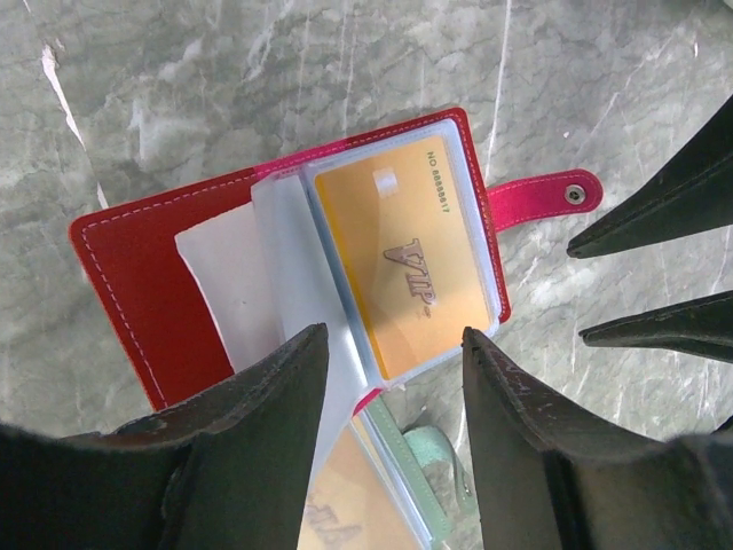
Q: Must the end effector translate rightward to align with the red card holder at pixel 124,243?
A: no
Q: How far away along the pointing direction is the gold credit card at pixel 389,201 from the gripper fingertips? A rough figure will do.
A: About 6 centimeters, forward only.
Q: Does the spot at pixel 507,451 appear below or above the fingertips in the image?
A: In the image, the spot at pixel 507,451 is below the fingertips.
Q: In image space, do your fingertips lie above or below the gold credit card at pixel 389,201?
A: The fingertips appear below the gold credit card at pixel 389,201 in the picture.
